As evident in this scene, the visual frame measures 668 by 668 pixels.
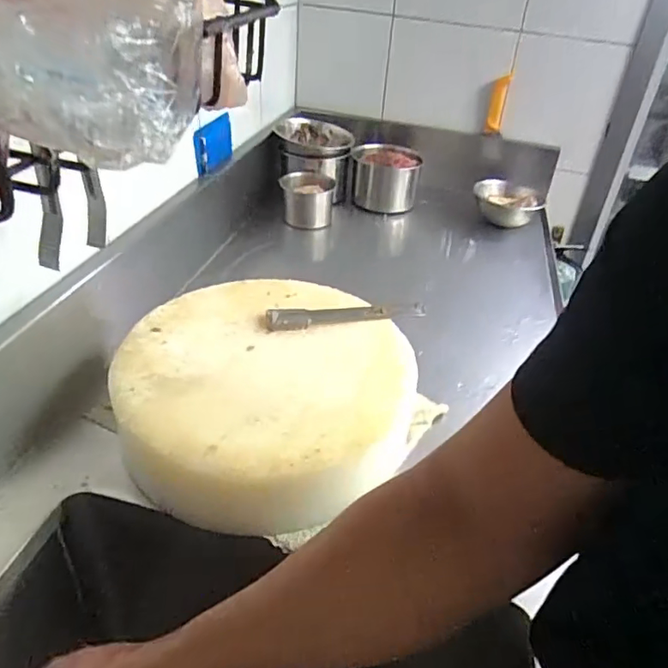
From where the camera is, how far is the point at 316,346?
2.398 feet

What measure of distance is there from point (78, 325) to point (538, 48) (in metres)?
1.143

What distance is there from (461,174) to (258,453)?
1.089 metres

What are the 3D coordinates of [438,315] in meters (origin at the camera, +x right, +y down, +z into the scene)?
(0.184, -0.033, 0.946)

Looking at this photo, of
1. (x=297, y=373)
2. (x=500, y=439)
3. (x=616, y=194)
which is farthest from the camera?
(x=616, y=194)

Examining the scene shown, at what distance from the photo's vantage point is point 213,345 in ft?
2.345

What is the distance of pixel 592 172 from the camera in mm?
1387

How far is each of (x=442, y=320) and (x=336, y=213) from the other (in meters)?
0.487

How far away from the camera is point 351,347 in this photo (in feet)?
2.410

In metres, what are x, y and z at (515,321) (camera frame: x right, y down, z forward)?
(0.326, -0.022, 0.961)

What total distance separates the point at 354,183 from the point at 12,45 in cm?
116.4

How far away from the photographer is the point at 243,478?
0.548 meters

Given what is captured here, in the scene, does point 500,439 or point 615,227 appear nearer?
point 500,439

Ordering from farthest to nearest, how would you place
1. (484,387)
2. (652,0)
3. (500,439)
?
(652,0) → (484,387) → (500,439)

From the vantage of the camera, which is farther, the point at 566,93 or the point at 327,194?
the point at 566,93

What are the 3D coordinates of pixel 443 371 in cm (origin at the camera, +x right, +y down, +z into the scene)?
(16.7, 5.7, 82.2)

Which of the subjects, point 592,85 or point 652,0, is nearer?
point 652,0

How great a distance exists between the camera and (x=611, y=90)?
131.1cm

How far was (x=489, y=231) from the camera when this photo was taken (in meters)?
1.238

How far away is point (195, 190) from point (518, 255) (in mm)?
667

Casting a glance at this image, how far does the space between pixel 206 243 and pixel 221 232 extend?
0.126ft

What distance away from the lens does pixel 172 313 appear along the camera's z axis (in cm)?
74.1

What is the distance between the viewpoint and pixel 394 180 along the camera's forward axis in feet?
4.119
